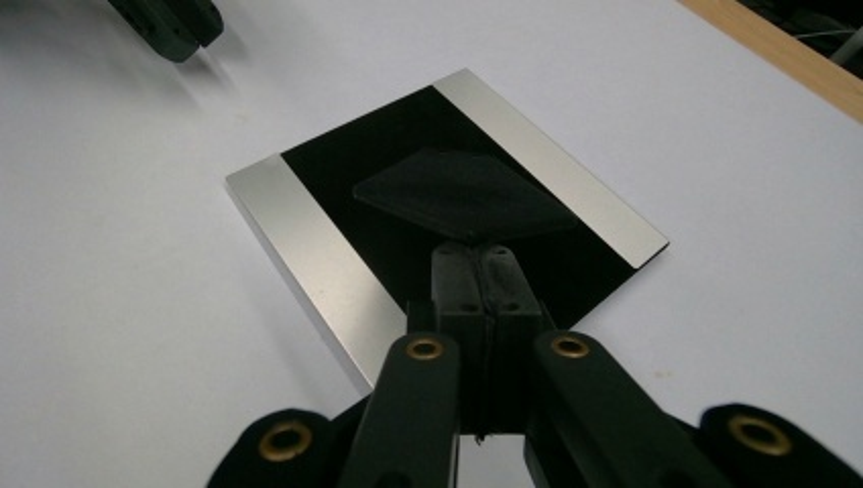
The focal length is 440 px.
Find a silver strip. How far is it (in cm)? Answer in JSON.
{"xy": [636, 240], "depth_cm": 22.4}
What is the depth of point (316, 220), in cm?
21.2
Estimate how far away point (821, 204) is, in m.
0.256
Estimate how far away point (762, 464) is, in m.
0.050
